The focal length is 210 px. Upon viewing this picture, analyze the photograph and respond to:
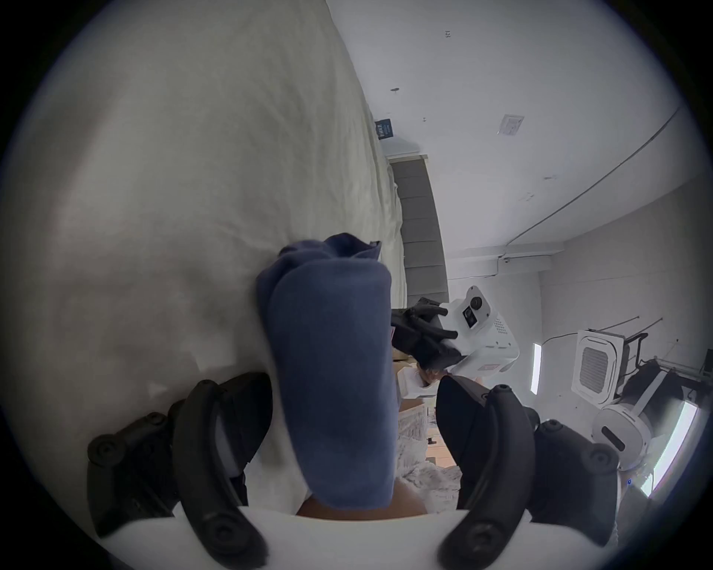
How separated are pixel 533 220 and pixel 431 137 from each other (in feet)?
9.395

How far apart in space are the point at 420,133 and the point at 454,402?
1.566m

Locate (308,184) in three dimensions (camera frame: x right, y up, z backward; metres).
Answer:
(-0.041, 0.086, -0.163)

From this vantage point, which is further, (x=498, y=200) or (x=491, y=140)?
(x=498, y=200)

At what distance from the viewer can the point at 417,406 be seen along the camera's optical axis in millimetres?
500

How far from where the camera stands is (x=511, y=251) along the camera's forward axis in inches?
175.33

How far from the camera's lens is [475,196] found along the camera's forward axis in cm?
204.6

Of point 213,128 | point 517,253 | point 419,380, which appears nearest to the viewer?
point 213,128

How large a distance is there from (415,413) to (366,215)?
20.02 inches

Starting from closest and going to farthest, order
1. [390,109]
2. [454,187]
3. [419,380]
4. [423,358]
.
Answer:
[423,358] → [419,380] → [390,109] → [454,187]

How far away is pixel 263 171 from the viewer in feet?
0.340

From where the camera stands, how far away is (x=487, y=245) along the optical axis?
14.296 feet

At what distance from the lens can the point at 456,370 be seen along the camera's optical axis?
0.232 m

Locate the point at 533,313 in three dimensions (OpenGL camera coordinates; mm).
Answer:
(5015, -802, -4604)

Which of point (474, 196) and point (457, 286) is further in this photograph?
point (457, 286)

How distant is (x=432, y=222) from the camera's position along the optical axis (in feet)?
4.132

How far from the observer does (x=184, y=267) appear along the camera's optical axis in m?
0.060

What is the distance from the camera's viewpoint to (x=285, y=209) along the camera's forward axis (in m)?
0.129

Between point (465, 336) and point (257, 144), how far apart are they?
259mm

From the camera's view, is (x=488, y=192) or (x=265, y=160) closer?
(x=265, y=160)

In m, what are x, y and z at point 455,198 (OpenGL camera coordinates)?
(1.127, 1.004, -2.123)

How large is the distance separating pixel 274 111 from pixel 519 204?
3148mm

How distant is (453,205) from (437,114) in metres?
1.554
